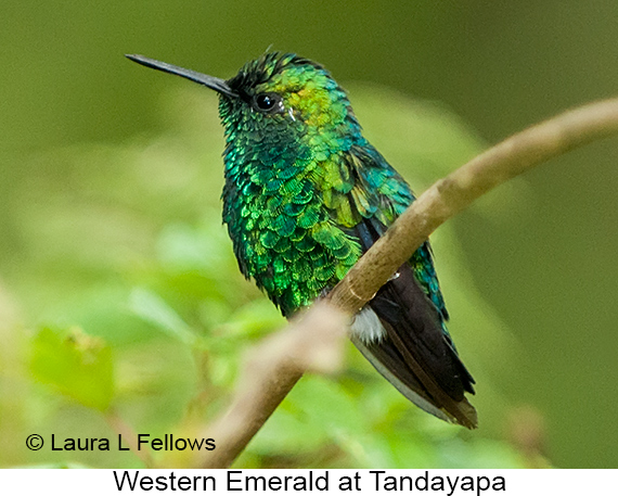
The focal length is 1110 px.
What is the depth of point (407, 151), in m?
0.222
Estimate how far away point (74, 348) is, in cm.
15.6
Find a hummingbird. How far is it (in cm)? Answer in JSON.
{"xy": [327, 218], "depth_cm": 18.0}
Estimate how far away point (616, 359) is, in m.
0.239
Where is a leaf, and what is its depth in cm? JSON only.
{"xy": [74, 366], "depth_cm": 15.7}
